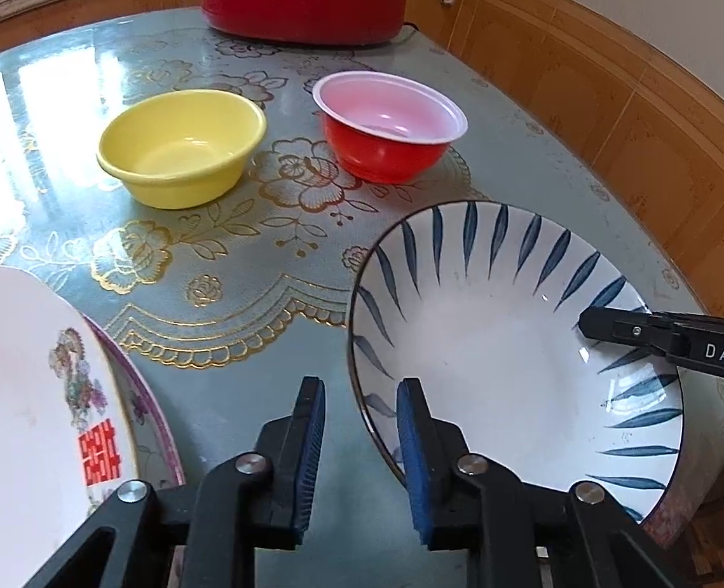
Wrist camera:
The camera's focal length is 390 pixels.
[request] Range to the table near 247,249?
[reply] Its depth is about 22.8 centimetres.
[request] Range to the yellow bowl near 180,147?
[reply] Its depth is about 26.5 centimetres.
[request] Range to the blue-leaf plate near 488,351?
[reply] Its depth is about 20.5 centimetres.
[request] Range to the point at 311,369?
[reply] Its depth is about 19.1 centimetres.
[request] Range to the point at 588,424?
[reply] Its depth is about 17.9 centimetres.
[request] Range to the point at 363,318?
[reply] Its depth is about 16.1 centimetres.
